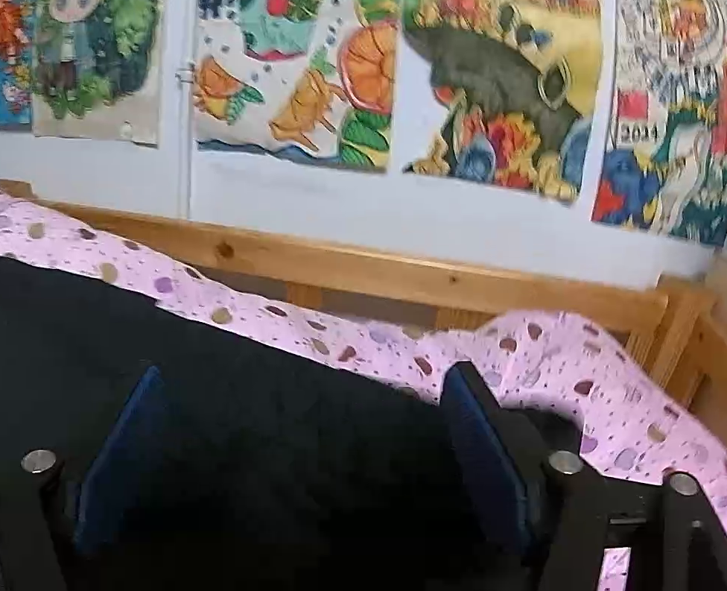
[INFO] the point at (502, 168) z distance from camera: 53.7 cm.
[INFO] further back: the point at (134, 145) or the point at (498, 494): The point at (134, 145).
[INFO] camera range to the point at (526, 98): 49.6 cm.
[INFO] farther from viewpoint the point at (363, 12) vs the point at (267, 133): The point at (267, 133).
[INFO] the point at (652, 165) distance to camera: 50.6 cm.
